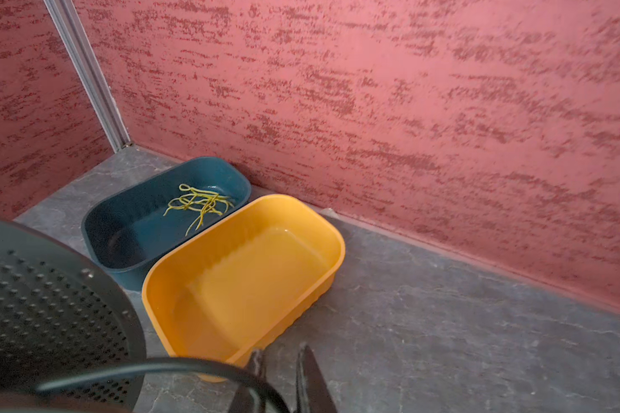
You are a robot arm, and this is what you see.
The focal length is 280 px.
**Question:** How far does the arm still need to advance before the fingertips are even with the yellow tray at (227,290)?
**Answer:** 9.8 inches.

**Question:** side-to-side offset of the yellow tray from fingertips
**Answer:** 2.6 inches to the left.

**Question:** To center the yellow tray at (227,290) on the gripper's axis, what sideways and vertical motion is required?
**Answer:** 2.6 inches to the left, then 7.8 inches down.

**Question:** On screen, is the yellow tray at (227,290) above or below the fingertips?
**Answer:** Above.

